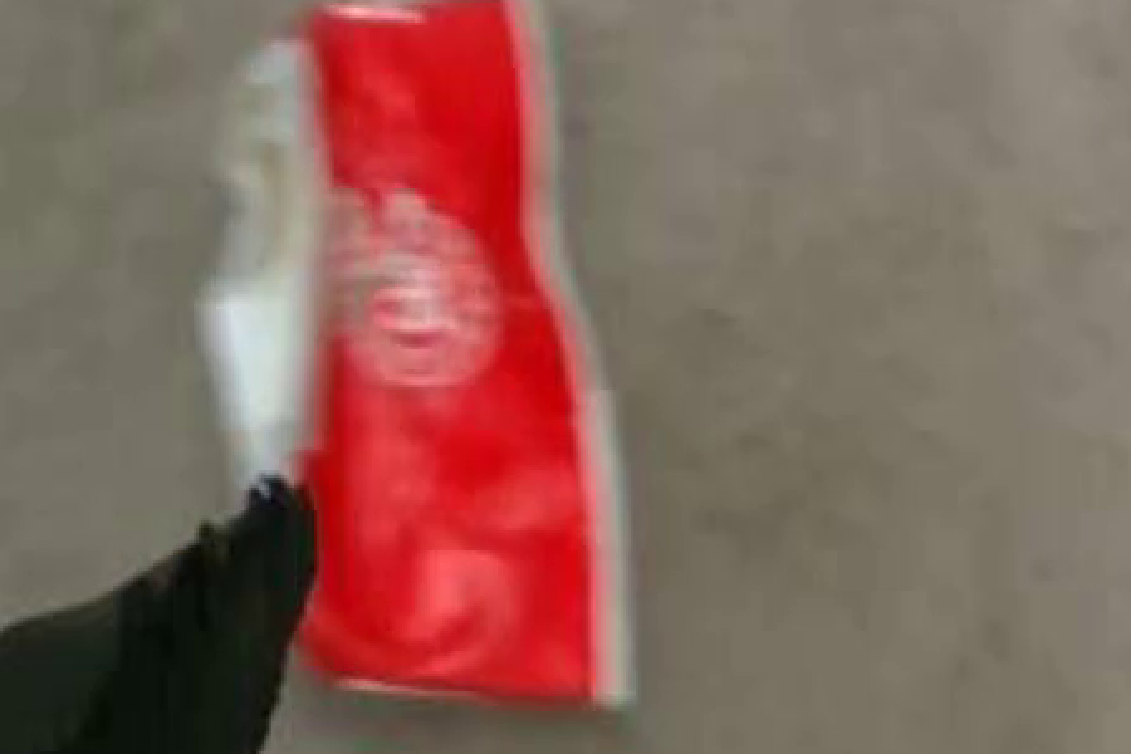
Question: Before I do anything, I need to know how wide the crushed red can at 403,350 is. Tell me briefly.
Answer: 0.102 metres or so.

